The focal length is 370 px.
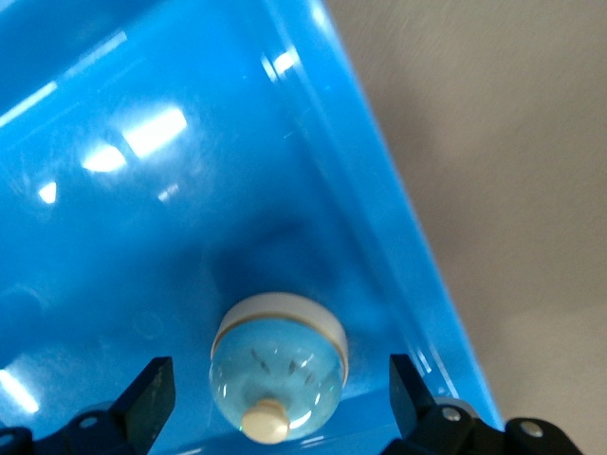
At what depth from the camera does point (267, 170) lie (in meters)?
0.142

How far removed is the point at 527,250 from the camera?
0.151 metres

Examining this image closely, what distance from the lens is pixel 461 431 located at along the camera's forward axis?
96 mm

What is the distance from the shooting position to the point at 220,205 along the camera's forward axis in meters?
0.151

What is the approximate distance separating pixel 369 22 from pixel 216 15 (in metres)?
0.051

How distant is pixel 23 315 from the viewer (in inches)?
7.41

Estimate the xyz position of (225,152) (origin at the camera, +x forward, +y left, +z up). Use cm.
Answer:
(14.1, 3.1, 3.0)

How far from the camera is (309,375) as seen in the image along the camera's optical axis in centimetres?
14.6

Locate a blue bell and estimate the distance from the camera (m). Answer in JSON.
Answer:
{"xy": [276, 365], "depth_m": 0.145}

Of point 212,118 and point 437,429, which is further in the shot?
point 212,118

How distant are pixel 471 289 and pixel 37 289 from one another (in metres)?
0.207

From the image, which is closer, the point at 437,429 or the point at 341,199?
the point at 437,429

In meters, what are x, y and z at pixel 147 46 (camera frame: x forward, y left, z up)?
(0.130, 0.056, 0.065)

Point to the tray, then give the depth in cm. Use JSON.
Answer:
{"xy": [142, 238], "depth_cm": 16.2}

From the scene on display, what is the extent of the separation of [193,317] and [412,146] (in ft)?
0.417

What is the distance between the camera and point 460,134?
135mm

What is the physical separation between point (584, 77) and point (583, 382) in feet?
0.468

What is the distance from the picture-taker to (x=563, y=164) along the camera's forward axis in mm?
136

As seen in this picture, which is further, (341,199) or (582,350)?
(582,350)
